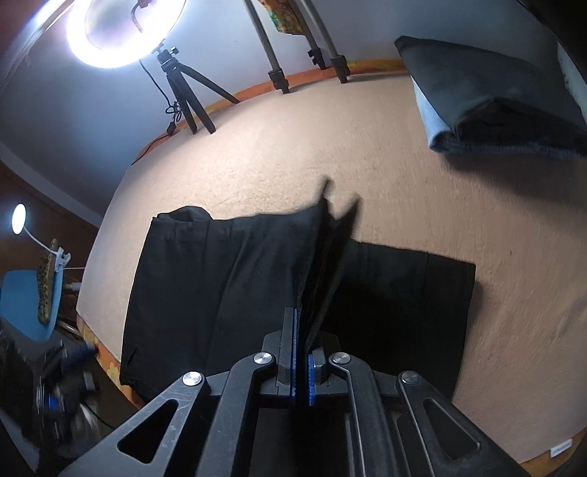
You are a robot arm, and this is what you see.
Quick one: the spot at (365,302) nearer the lens than the spot at (293,210)?
yep
Quick one: the spot at (133,326) nearer the lens than the spot at (110,346)?
yep
Quick one: the spot at (226,82) nearer the lens than the spot at (461,318)?
nope
distance from camera to the spot at (273,192)?
roughly 260 millimeters
